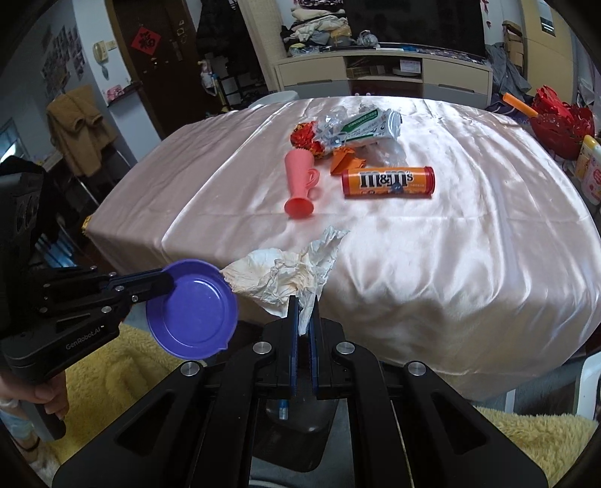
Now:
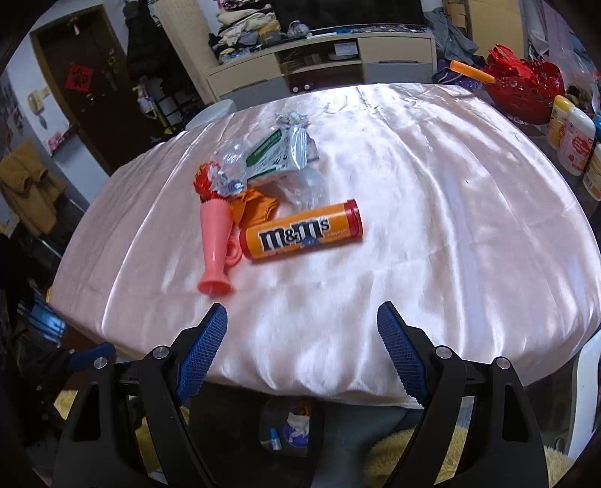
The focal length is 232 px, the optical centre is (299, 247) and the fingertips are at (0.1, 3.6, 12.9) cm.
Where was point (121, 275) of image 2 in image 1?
[196, 199]
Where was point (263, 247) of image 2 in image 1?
[361, 184]
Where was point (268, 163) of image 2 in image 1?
[363, 132]
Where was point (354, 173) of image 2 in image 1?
[424, 158]
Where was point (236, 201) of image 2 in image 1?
[336, 152]
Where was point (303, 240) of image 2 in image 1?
[392, 185]
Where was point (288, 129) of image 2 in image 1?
[384, 110]
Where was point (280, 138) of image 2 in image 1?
[377, 116]
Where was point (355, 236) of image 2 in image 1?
[427, 193]
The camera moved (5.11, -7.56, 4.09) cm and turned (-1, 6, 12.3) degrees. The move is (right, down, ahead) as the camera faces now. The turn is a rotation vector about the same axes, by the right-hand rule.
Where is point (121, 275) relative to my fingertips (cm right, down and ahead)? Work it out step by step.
Same point in image 1: (196, 199)
Lens distortion: too large to triangulate
Depth by eye ≈ 24.2 cm
Right of the camera ≈ -24.0 cm
Down from the camera ≈ 3.8 cm
From the fingertips = (right, down, depth) - fingertips = (-24.0, 3.8, 24.2) - (0.1, 3.6, 12.9) = (-24.1, 0.2, 11.3) cm
Is that point where the fingertips would close? no
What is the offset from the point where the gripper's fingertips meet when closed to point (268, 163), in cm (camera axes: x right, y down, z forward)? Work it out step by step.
Same point in image 1: (363, 132)
Lens distortion: too large to triangulate
Depth by eye ≈ 21.3 cm
Right of the camera ≈ -3.0 cm
Down from the camera ≈ -8.1 cm
From the fingertips = (right, down, depth) - fingertips = (-3.0, -8.1, 21.3) - (0.1, 3.6, 12.9) = (-3.1, -11.7, 8.4) cm
Is that point where the fingertips would close? no
